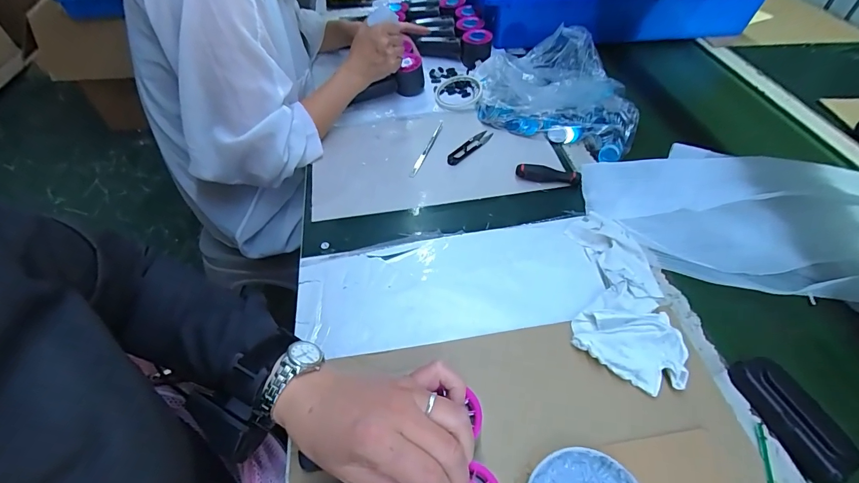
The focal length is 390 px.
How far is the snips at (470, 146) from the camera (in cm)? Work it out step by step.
Edge pixels: (448, 164), (491, 132)
Actual size across the view ≈ 8.6 cm
Size in pixels = √((491 − 448)² + (164 − 132)²) = 54 px
Distance = focal length × actual size ÷ size in pixels = 390 × 8.6 ÷ 54 = 62.1 cm
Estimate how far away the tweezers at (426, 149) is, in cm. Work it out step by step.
Edge pixels: (442, 123), (410, 177)
Actual size across the view ≈ 10.0 cm
Size in pixels = √((442 − 410)² + (177 − 123)²) = 63 px
Distance = focal length × actual size ÷ size in pixels = 390 × 10.0 ÷ 63 = 61.9 cm
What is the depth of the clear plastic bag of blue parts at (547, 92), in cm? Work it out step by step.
Edge pixels: (476, 110), (638, 110)
Actual size across the view ≈ 27.0 cm
Size in pixels = 638 − 476 = 162 px
Distance = focal length × actual size ÷ size in pixels = 390 × 27.0 ÷ 162 = 65.0 cm
